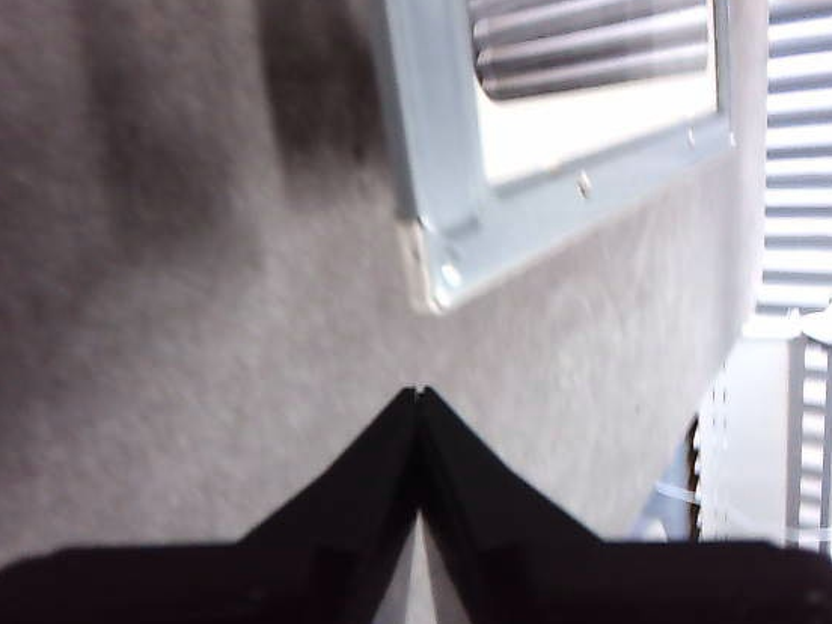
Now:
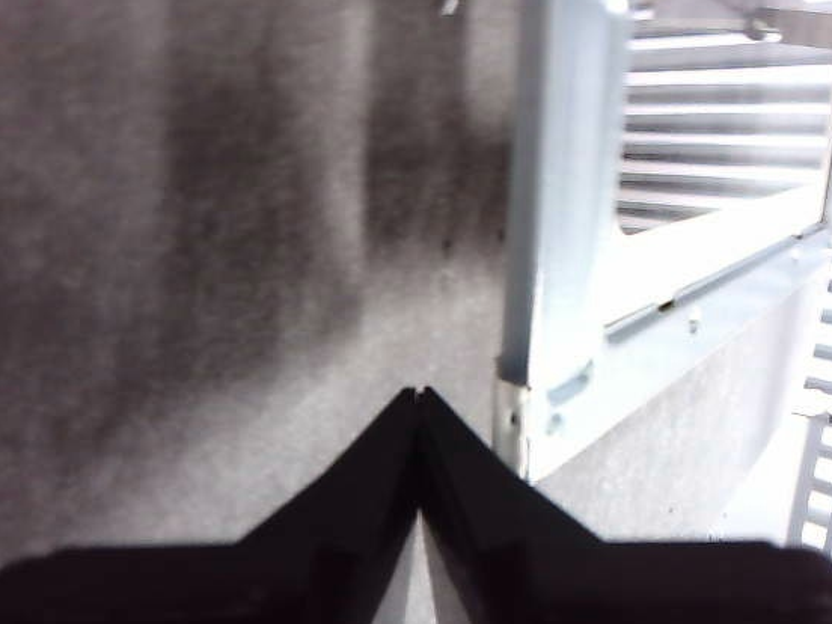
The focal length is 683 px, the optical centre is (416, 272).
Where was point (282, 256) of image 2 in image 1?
[205, 159]
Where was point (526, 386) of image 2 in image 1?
[419, 223]
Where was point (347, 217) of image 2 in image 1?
[258, 125]
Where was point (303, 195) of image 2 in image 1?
[213, 105]
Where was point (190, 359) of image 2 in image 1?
[139, 247]
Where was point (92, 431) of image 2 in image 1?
[64, 307]
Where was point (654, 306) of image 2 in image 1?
[542, 170]
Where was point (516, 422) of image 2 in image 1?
[416, 256]
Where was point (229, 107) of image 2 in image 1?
[132, 29]
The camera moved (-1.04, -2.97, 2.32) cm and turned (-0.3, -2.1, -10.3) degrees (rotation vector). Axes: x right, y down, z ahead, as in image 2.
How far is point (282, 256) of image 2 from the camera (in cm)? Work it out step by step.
Match in image 1: (205, 159)
Lens distortion: small
With the camera's turn undone = (205, 159) rotated by (0.3, 2.1, 10.3) degrees = (255, 123)
Parallax in y = 123 − 256 = -133 px
Pixels from centre = 123 − 272 = -149 px
Depth = (focal length × move down − pixels from centre × move ahead) / parallax = (683 × (-2.97) − (-149) × 2.32) / (-133) = (-2028.51 − (-345.68)) / (-133) = -1682.83 / (-133) = 12.7 cm
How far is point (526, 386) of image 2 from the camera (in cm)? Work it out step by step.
Match in image 1: (419, 223)
Lens distortion: small
With the camera's turn undone = (419, 223) rotated by (0.3, 2.1, 10.3) degrees = (453, 223)
Parallax in y = 223 − 386 = -163 px
Pixels from centre = 223 − 272 = -49 px
Depth = (focal length × move down − pixels from centre × move ahead) / parallax = (683 × (-2.97) − (-49) × 2.32) / (-163) = (-2028.51 − (-113.68)) / (-163) = -1914.83 / (-163) = 11.7 cm
